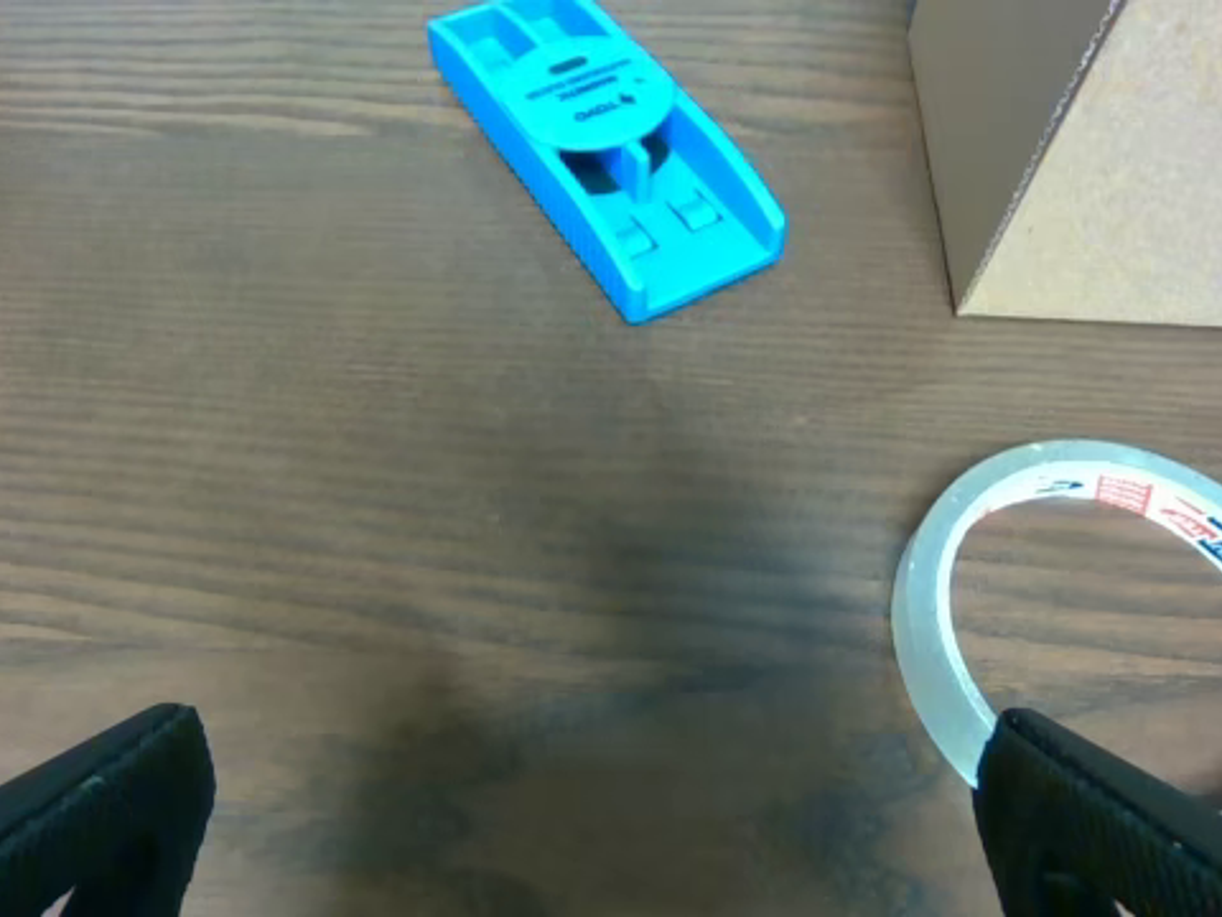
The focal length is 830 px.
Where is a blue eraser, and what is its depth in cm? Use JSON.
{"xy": [645, 187], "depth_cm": 24.3}
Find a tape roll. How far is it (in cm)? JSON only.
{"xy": [1070, 469], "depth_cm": 19.7}
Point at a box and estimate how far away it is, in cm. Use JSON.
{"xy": [1159, 131], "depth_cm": 17.5}
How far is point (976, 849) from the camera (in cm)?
16.3
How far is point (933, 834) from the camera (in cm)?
16.5
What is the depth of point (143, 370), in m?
0.23
